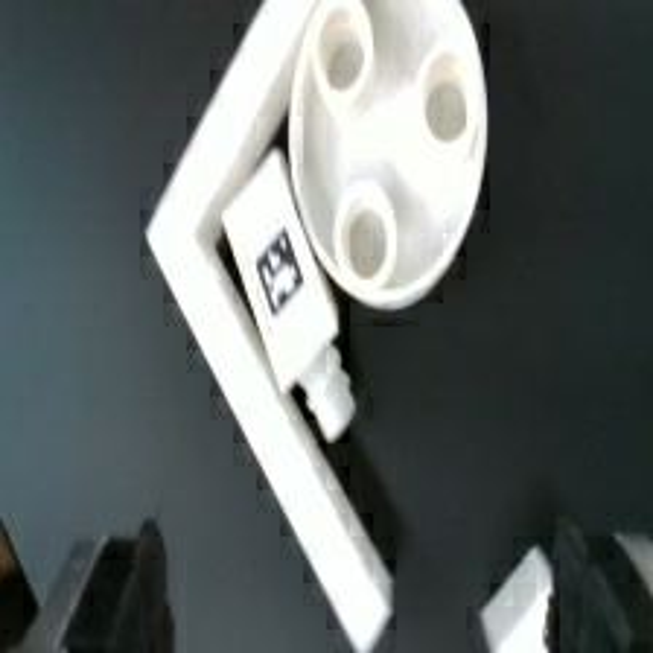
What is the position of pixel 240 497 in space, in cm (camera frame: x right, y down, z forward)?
(-5.5, 6.0, 27.8)

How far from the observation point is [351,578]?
23.4cm

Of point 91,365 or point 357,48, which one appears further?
point 91,365

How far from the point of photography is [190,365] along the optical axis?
0.285 meters

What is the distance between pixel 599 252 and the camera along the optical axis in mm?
246

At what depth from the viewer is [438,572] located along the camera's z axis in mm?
258

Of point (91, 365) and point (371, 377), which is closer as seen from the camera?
point (371, 377)

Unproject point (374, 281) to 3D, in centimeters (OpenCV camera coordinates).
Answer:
(2.3, -1.2, 23.8)

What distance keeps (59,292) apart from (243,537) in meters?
0.151

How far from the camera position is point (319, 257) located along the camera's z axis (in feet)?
0.793

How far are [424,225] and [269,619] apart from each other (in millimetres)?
157

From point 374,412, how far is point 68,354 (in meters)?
0.199

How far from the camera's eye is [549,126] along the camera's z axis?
25.1cm

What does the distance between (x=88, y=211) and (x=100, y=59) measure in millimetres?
55

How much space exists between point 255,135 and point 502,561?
0.619 feet

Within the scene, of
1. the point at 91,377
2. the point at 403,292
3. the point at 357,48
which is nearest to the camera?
the point at 403,292

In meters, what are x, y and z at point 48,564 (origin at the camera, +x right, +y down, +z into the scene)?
(-0.184, 0.089, 0.300)

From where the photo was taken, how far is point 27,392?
11.98 inches

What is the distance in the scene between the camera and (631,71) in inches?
9.62

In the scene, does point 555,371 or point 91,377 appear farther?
point 91,377

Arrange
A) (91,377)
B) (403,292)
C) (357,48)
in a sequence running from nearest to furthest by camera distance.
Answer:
1. (403,292)
2. (357,48)
3. (91,377)

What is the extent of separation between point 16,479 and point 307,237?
0.730 feet

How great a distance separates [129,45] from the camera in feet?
0.963
